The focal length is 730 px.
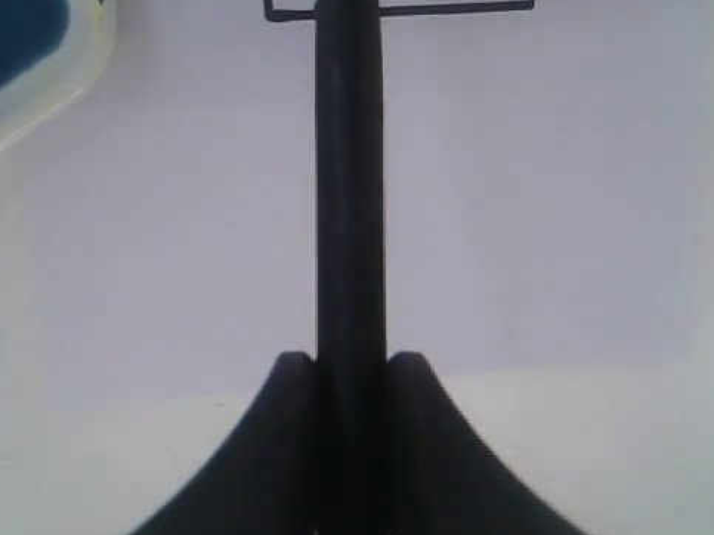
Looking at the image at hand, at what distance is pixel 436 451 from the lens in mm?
88

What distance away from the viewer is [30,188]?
0.729 feet

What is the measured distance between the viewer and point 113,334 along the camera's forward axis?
23.5cm

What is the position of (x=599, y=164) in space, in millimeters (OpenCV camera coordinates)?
(77, -33, 231)

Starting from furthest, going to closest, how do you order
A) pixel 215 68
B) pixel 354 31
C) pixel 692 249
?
pixel 692 249 > pixel 215 68 > pixel 354 31

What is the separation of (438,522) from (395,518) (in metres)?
0.034

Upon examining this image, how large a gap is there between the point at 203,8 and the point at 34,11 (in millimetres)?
48

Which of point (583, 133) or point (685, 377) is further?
point (685, 377)

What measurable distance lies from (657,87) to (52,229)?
19.3 cm

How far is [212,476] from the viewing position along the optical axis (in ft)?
0.271

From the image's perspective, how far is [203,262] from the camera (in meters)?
0.231

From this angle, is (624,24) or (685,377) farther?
(685,377)

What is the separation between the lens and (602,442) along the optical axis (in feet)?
0.839

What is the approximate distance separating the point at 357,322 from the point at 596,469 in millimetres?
184

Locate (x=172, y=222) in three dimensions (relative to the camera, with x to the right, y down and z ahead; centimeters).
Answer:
(-5.8, -1.4, 22.8)

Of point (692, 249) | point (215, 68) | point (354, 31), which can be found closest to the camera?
point (354, 31)

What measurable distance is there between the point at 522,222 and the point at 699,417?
9.3cm

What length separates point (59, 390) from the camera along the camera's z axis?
0.238 meters

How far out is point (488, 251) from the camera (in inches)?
9.29

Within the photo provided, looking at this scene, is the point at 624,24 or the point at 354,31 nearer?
the point at 354,31

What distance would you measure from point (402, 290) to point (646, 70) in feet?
0.335

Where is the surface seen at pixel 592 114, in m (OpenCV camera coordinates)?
(0.073, -0.048, 0.227)

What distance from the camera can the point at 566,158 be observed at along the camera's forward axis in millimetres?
230
